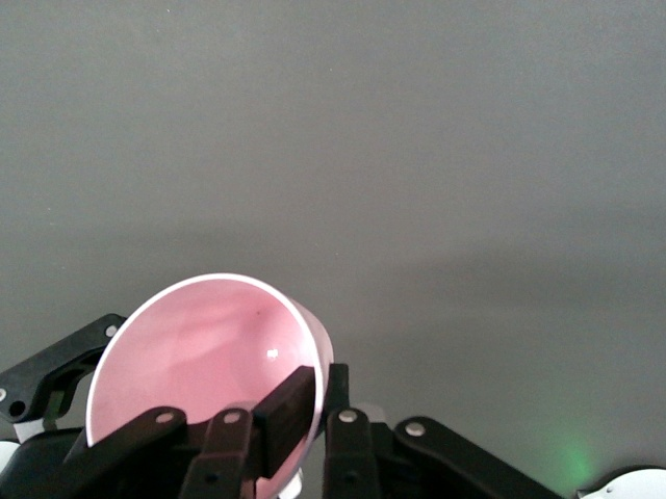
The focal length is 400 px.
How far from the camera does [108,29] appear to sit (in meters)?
0.439

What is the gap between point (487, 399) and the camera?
56.2 centimetres

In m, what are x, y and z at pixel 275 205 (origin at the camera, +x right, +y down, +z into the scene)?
(-0.074, -0.056, 0.493)

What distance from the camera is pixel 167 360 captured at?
8.42 inches

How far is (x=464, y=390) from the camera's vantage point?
22.03 inches

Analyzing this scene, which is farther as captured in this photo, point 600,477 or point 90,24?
point 600,477

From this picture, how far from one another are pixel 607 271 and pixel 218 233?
1.592ft

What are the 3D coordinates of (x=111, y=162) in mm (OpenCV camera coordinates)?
(-275, -109, 491)

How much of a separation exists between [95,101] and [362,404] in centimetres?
52.7

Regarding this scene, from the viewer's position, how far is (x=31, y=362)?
24.9 centimetres

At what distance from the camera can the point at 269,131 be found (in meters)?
0.463

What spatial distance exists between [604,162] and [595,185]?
0.086 feet

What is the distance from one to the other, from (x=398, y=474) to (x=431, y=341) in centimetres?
45.1

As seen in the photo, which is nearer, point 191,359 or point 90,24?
point 191,359

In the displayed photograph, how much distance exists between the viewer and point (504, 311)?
20.35 inches

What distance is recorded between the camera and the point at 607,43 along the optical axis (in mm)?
407

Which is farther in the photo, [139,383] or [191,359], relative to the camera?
[191,359]

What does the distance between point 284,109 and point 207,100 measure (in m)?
0.089

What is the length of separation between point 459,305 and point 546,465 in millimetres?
303

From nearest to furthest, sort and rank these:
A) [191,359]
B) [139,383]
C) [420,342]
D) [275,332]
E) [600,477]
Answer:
1. [139,383]
2. [191,359]
3. [275,332]
4. [420,342]
5. [600,477]

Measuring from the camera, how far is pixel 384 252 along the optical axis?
503mm

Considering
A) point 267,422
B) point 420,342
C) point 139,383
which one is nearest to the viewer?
point 267,422

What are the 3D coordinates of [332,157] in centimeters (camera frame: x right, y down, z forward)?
(-0.4, -10.9, 46.8)
